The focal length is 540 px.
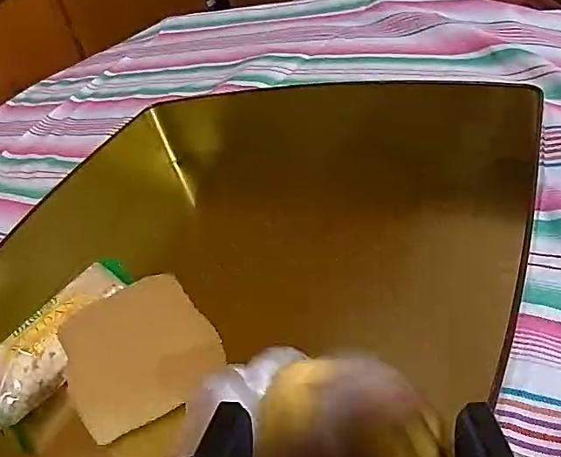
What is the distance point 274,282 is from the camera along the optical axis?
0.889 ft

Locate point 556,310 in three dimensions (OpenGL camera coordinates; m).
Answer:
(0.114, -0.033, -0.201)

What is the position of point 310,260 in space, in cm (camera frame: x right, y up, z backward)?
(1.5, -1.7, -27.5)

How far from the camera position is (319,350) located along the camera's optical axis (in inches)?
8.95

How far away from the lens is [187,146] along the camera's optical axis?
0.392 meters

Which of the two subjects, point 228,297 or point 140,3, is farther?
point 140,3

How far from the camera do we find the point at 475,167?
11.50 inches

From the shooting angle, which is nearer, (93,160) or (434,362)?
(434,362)

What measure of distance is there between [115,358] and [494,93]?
22.4cm

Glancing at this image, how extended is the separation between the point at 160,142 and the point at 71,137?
19.8 cm

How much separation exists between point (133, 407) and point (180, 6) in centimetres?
109.3

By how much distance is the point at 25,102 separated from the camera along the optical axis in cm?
71.0

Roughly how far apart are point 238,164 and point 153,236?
0.259 feet

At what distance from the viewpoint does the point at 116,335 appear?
0.212 meters

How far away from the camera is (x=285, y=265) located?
278 millimetres

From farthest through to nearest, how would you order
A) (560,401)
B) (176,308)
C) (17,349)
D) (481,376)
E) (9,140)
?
(9,140) > (17,349) > (176,308) > (481,376) > (560,401)

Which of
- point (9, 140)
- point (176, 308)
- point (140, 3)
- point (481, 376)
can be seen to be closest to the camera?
point (481, 376)

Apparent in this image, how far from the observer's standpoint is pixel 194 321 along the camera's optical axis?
21.0cm

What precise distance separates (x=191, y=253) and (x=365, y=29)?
0.319 m

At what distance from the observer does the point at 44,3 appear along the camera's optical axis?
84.4 centimetres

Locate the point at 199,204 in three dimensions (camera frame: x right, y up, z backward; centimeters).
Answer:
(-5.3, 1.6, -35.0)

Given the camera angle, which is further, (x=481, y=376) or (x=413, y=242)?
(x=413, y=242)

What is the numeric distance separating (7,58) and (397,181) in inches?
30.92
